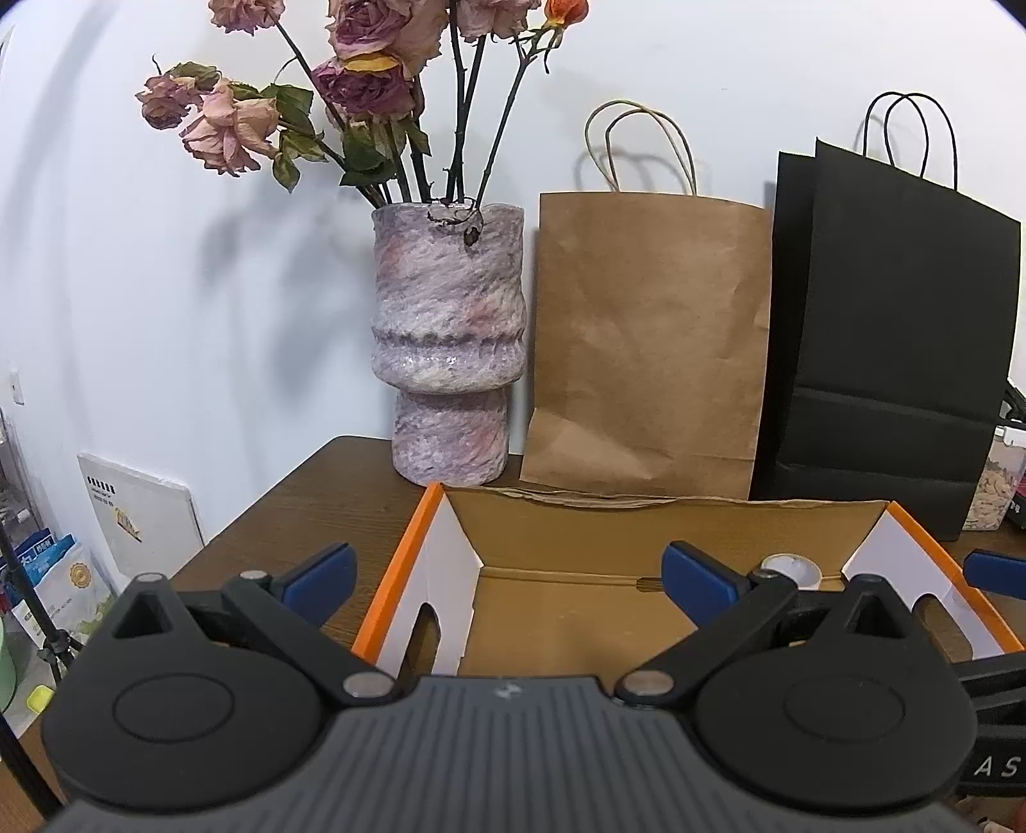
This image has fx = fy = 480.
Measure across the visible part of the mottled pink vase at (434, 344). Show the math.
Actual size ≈ 12.3 cm
Edges: (375, 344), (524, 345)
Size in the image = √((524 - 375)² + (345 - 344)²) = 149 px
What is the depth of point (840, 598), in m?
0.078
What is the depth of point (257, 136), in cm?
25.2
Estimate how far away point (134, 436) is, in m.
0.661
